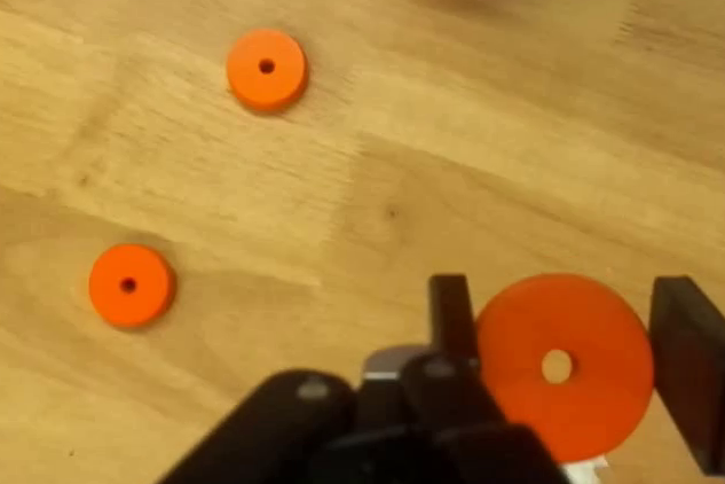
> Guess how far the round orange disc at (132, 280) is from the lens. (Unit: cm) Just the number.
38.0
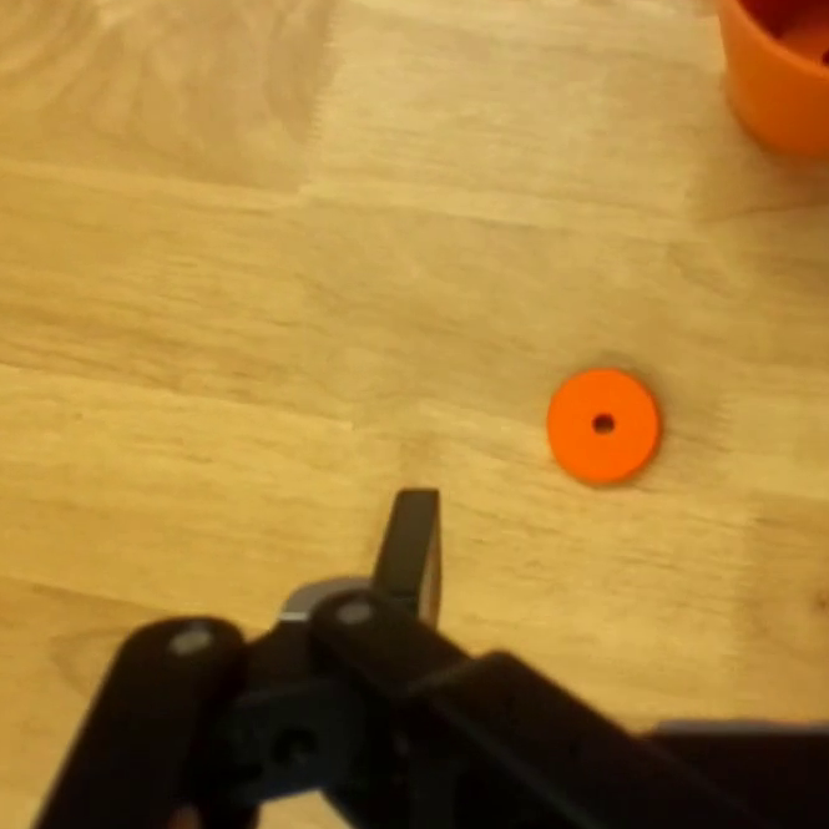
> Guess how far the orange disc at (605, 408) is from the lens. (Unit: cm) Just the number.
29.0
